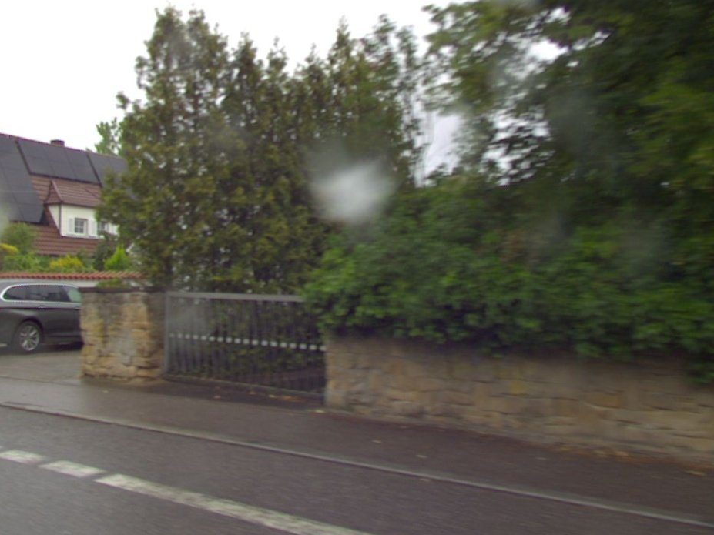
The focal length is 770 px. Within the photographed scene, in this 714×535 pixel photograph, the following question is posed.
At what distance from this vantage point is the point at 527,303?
21.6ft

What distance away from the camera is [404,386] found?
7734 mm

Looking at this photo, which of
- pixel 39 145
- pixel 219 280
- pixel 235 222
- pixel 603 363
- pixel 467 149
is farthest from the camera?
pixel 39 145

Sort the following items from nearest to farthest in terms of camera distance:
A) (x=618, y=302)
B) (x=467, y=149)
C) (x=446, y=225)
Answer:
(x=618, y=302)
(x=446, y=225)
(x=467, y=149)

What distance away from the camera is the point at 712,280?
5.94 meters

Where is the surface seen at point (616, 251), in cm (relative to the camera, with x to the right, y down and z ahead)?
(200, -12, 632)

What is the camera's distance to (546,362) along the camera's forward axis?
690 cm

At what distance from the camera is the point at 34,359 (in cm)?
1343

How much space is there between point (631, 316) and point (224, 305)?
636 cm

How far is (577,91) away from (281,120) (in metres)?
6.83

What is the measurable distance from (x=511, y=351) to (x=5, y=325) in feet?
35.1

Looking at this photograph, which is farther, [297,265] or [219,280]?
[297,265]

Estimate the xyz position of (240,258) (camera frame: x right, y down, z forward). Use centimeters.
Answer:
(-184, -15, 1191)

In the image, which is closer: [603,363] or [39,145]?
[603,363]

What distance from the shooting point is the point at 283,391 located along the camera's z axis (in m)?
9.14

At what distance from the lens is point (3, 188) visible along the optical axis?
1506 inches

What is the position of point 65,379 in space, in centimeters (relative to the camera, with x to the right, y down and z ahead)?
(-429, 160, 1085)

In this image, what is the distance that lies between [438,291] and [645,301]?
1.65 m

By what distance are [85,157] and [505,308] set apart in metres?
43.8

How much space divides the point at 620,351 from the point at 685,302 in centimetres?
66

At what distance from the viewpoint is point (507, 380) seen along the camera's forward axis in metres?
7.13

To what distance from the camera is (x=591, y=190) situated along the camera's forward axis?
23.6 feet

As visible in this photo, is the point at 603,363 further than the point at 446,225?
No
